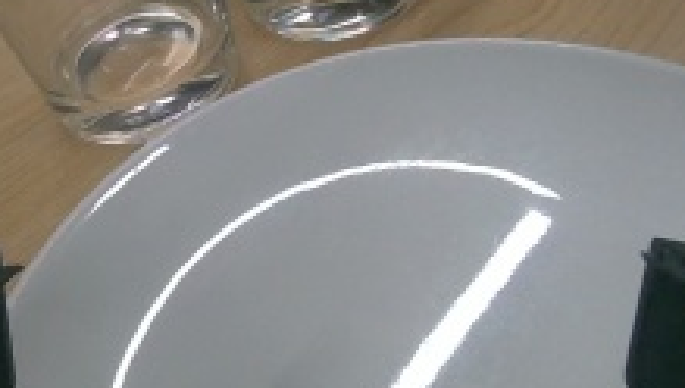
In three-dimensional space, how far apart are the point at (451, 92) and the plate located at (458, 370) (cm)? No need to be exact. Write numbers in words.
seven centimetres
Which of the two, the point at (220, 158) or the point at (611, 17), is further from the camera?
the point at (611, 17)
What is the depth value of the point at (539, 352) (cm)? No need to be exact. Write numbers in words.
fifteen centimetres
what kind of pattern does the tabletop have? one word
Woodgrain
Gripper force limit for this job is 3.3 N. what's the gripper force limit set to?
The gripper force limit is 3.3 N.
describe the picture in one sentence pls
A large grey plate sits on a wooden table with two clear glasses behind it, and dark gripper fingers show at the left and right edges.
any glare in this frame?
Yes, there are bright white reflections of light on the shiny grey surface.
